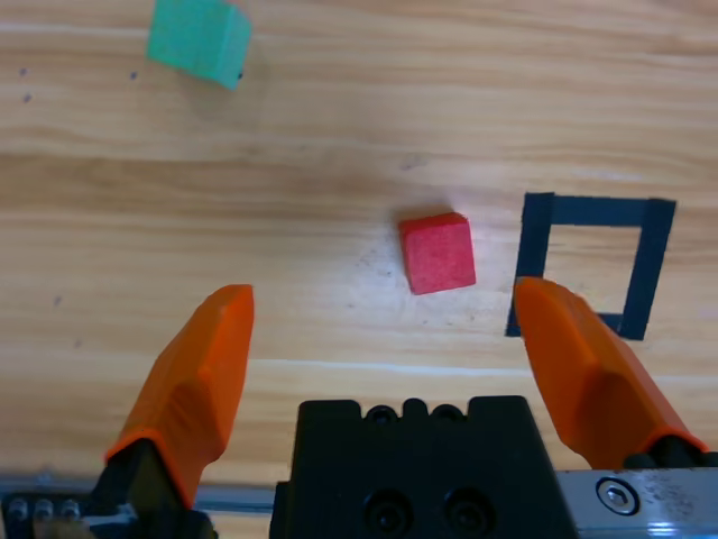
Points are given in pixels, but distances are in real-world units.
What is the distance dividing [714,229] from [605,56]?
0.140 metres

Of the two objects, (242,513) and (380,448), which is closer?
(380,448)

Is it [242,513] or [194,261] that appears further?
[242,513]

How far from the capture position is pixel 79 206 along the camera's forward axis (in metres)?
0.299

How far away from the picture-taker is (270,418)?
13.42 inches

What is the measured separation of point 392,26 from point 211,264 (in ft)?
0.637

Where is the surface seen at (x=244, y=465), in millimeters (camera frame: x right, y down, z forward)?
(-92, 155, 353)

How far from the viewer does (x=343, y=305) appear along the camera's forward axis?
31.6 centimetres

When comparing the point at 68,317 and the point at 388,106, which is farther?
the point at 68,317

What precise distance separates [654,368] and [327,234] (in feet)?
0.862

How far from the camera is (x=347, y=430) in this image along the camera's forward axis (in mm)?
73

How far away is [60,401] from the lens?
340 mm

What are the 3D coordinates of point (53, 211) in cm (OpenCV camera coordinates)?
(-20.9, -4.2, 30.0)

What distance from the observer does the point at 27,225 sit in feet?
0.992

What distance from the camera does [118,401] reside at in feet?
1.110

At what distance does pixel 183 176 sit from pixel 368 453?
0.883 ft

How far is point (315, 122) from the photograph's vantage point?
28.3 centimetres

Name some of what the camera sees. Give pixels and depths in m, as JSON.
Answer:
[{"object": "small red cube", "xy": [436, 254], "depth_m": 0.265}]
